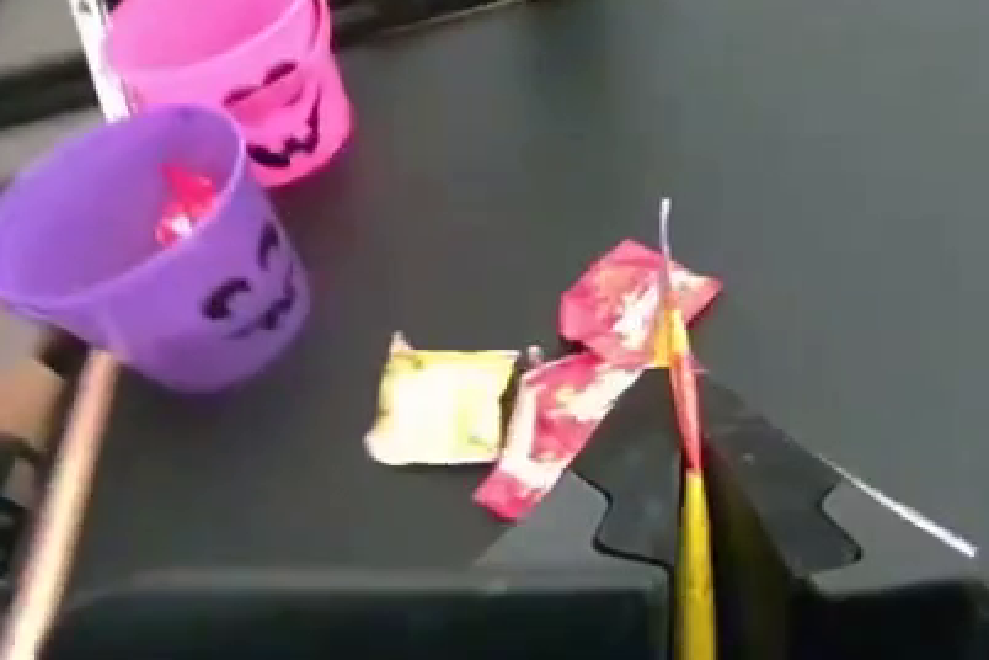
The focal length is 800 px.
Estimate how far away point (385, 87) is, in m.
0.637
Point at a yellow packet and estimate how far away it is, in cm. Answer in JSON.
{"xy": [444, 385], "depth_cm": 42.6}
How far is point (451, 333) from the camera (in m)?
0.465
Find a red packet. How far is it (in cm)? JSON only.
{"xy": [569, 392], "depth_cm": 41.6}
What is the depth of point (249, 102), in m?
0.516
